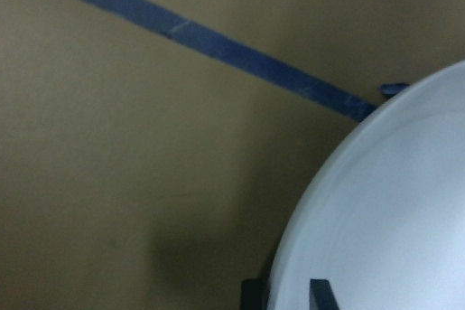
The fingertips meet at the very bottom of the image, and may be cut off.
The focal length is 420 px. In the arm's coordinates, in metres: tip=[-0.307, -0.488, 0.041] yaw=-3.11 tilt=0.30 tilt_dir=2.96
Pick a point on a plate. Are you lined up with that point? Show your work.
Plate: at (417, 220)
Going straight down, the gripper lands at: (260, 269)
Gap right in the image ~ 0.074 m
Gap up in the image ~ 0.020 m
Image right, in the arm's axes = (cos(yaw), sin(yaw)) = (cos(-3.11), sin(-3.11)) = (-1.000, -0.032)
Image up, in the arm's axes = (-sin(yaw), cos(yaw)) = (0.032, -1.000)
Move = gap right * image right + gap up * image up = 0.074 * (-1.000, -0.032) + 0.020 * (0.032, -1.000) = (-0.073, -0.022) m
Goal = tip + move = (-0.307, -0.488) + (-0.073, -0.022) = (-0.380, -0.510) m
Length of the move = sqrt((-0.073)**2 + (-0.022)**2) = 0.076 m
Lined up (within 0.02 m)? 0.076 >= 0.02, so no
